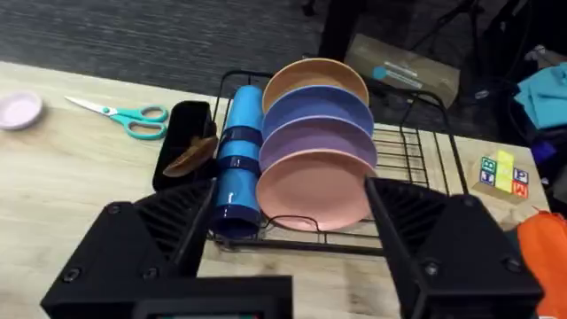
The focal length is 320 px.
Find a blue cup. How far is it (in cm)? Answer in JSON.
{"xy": [236, 216], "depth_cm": 43.9}
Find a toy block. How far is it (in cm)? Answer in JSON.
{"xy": [520, 174], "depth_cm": 61.9}
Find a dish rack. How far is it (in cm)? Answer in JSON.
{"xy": [399, 140], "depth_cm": 66.5}
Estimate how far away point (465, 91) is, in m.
2.086
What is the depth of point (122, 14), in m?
2.126
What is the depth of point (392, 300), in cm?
49.6
